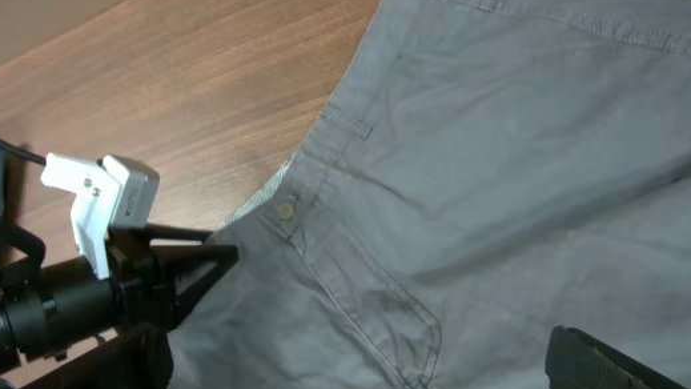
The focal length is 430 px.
Question: How far back from the lens is the grey cloth at (535, 184), in centimetres? Just the number.
Answer: 29.9

Question: Tell me which way, left or right, the TCP should go for the grey cloth at (535, 184).
Answer: right

